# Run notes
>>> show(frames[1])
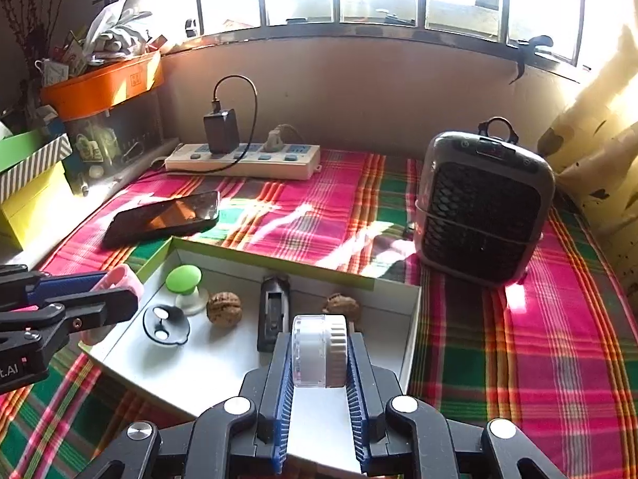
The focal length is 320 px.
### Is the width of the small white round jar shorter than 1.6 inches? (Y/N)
Y

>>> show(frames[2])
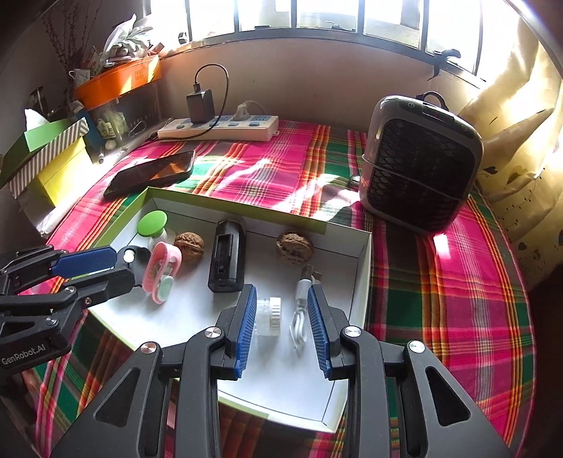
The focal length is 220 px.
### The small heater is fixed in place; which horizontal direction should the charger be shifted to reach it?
right

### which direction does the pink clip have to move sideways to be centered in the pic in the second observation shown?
right

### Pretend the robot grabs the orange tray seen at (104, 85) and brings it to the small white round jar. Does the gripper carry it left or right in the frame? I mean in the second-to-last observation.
right

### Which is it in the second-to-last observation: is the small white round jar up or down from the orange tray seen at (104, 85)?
down

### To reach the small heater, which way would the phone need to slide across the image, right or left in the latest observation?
right

